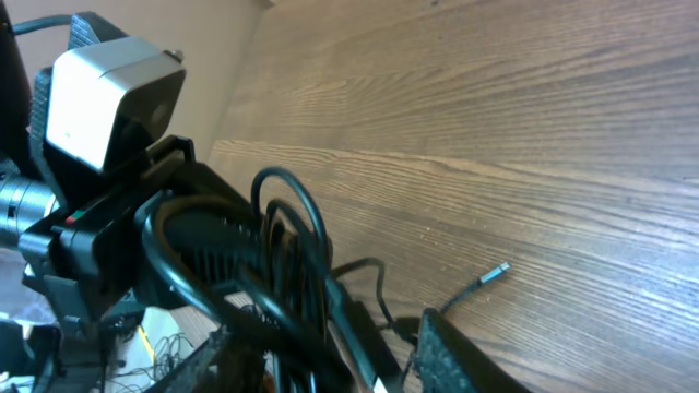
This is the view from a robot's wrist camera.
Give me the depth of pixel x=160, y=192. roughly 6.7 in
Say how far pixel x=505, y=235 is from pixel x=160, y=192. roughly 11.6 in
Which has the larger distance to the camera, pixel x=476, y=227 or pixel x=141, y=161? pixel x=476, y=227
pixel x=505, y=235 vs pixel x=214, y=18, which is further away pixel x=214, y=18
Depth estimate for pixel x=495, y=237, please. roughly 13.4 in
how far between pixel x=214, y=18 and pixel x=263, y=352 roughly 39.4 in
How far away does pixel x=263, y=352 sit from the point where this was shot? roughly 3.4 in
